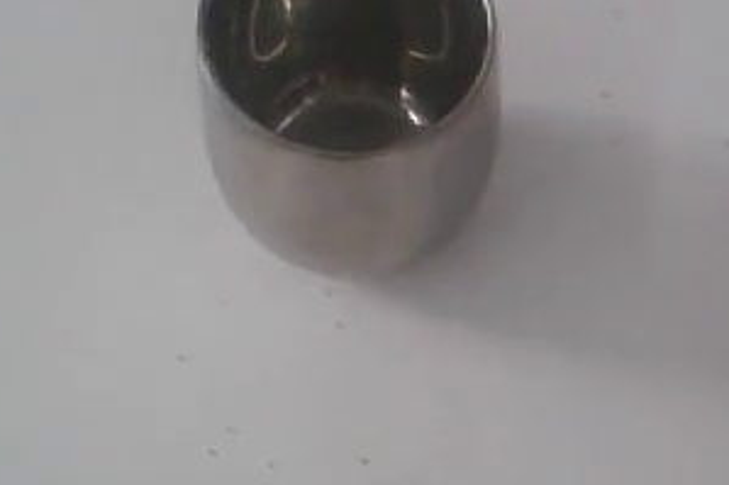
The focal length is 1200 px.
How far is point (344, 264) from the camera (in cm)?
33.0
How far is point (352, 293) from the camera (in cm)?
33.9
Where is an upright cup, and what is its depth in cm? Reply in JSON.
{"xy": [347, 84], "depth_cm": 34.5}
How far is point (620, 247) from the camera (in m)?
0.346
